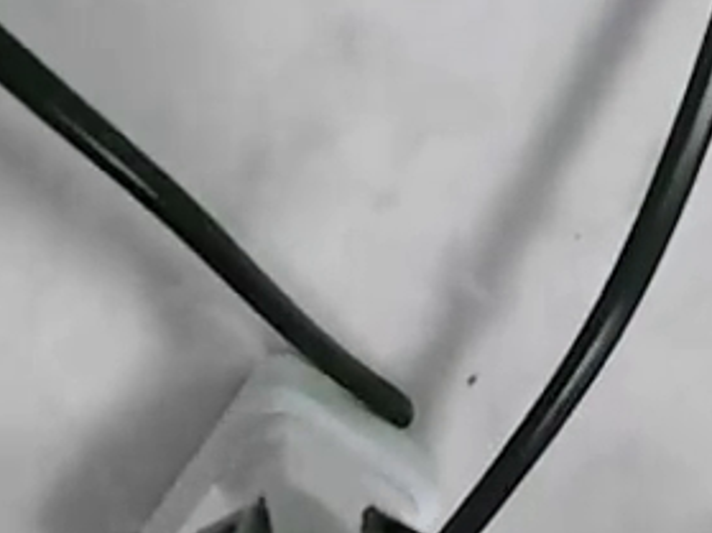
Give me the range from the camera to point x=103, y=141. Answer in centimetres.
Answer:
roughly 13.7cm
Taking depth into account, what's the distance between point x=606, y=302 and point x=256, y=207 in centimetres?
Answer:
roughly 4.7cm
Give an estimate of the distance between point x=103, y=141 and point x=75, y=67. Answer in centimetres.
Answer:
roughly 1.1cm
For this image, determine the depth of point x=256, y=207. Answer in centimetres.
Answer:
roughly 14.9cm
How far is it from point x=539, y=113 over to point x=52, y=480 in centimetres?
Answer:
roughly 8.2cm
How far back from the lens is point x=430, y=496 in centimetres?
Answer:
roughly 15.9cm
